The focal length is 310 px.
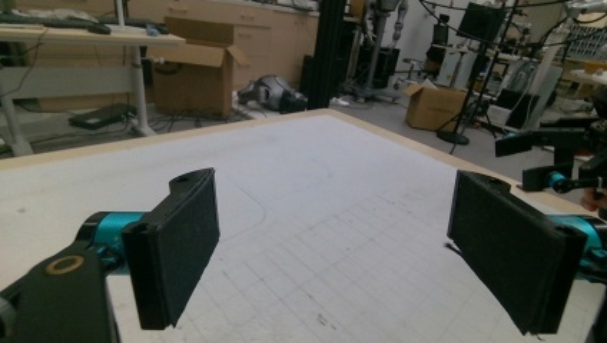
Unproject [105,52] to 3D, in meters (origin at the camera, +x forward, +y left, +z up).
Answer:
(1.772, 1.142, 0.688)

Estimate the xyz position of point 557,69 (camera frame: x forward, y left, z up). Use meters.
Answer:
(2.899, -2.386, 0.964)

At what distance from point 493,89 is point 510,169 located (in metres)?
1.378

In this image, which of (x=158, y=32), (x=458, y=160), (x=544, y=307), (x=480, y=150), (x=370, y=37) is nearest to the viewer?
(x=544, y=307)

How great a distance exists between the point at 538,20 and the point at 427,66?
4.053 ft

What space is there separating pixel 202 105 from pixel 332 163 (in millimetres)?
2030

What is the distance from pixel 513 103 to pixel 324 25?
2.568 m

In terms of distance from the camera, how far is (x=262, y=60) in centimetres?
290.3

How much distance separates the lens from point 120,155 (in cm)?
39.5

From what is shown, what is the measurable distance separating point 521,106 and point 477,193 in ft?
11.853

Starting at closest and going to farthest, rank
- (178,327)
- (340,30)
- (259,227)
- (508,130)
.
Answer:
(178,327) < (259,227) < (340,30) < (508,130)

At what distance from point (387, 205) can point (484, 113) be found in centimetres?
309.7

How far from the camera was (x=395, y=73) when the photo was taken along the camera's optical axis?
13.720ft

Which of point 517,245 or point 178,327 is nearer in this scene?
point 517,245

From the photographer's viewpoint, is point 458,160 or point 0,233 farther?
point 458,160

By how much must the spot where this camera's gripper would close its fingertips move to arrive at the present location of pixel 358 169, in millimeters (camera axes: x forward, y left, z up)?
(337, -70, 11)

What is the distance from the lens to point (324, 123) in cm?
61.8

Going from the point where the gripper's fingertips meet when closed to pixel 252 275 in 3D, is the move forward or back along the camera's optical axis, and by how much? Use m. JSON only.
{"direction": "forward", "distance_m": 0.135}

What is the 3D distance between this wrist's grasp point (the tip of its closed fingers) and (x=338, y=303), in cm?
15.5

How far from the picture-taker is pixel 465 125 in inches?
106.84

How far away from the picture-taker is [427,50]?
406.4 centimetres

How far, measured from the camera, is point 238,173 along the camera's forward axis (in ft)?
1.288

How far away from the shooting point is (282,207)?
1.108 ft

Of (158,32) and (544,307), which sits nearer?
(544,307)

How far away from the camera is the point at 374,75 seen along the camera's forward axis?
3743mm

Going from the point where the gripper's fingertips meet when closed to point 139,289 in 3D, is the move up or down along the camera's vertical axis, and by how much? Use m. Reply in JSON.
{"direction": "down", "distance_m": 0.018}

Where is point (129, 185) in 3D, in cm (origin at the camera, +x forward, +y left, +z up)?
(33.8, 19.1, -1.5)
